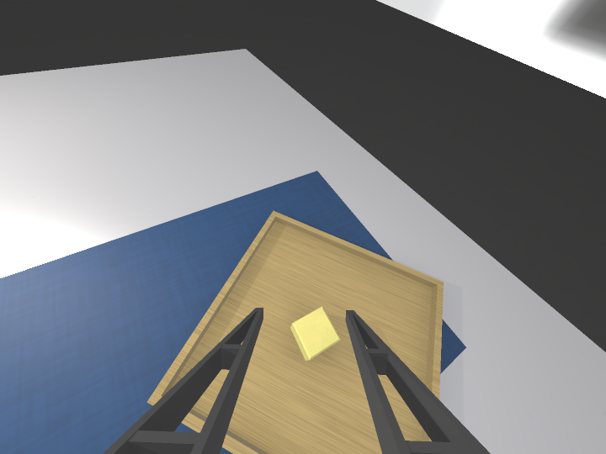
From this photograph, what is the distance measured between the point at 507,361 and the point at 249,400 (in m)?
0.252

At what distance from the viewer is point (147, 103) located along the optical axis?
37.7 centimetres

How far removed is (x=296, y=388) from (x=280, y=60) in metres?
2.549

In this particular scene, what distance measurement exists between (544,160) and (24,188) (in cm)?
258.8

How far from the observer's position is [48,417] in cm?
15.5

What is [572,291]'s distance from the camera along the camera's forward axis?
0.998m

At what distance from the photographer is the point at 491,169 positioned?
4.782 ft

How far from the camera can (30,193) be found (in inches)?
9.98

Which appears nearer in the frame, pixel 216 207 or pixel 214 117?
pixel 216 207

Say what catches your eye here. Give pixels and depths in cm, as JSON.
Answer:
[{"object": "tray", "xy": [326, 383], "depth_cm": 18.3}, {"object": "block", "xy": [314, 333], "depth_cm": 17.5}]

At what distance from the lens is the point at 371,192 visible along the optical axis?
12.62 inches

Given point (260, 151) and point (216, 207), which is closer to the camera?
point (216, 207)

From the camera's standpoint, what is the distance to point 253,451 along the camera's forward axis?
149mm

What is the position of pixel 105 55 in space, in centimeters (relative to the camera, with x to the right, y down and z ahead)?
(-159.9, -139.5, 171.3)

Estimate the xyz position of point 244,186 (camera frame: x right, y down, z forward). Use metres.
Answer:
(-0.083, -0.058, 0.298)

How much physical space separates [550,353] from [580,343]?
45 mm

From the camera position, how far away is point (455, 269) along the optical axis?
0.263 m

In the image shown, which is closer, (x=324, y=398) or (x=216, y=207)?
(x=324, y=398)
